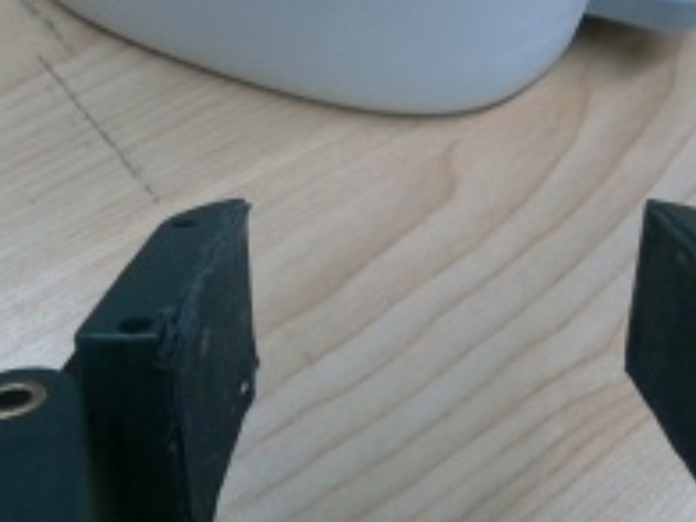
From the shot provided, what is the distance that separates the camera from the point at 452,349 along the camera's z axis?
173mm

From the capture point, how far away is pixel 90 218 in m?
0.191

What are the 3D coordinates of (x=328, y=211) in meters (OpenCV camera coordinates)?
(-0.005, -0.012, 0.194)

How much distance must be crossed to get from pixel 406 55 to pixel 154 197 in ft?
0.235

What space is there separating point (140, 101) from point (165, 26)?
0.021 meters

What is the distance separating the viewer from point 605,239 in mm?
191

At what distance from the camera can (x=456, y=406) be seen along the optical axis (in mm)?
165

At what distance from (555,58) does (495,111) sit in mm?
24

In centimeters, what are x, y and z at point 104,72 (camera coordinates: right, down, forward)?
(-6.7, -5.2, 21.8)

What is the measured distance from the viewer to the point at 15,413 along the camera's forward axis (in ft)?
0.230

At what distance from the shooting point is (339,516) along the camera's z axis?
0.499 ft

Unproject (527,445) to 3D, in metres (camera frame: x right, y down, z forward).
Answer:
(0.038, 0.039, 0.161)

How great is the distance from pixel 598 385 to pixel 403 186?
7.0 cm

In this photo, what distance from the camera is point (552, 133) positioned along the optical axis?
0.210 metres

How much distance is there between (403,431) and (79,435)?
103 mm

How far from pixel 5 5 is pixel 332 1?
110 mm

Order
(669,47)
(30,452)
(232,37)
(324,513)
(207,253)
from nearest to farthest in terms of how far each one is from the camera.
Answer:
(30,452) → (207,253) → (324,513) → (232,37) → (669,47)

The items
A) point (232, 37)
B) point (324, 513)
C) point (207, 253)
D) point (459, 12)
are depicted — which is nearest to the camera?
point (207, 253)

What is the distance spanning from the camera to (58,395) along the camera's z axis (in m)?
0.072

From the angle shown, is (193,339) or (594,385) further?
(594,385)

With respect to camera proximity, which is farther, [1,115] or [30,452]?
[1,115]

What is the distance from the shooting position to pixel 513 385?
0.168 meters

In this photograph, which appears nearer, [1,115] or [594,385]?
[594,385]
